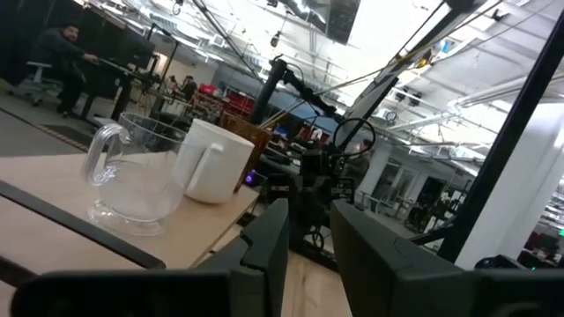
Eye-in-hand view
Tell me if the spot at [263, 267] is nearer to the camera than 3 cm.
No
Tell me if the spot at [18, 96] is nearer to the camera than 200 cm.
No
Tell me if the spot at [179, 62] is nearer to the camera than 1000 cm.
Yes
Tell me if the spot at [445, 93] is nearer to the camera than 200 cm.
No
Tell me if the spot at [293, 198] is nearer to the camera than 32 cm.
No
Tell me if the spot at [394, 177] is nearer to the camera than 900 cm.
Yes
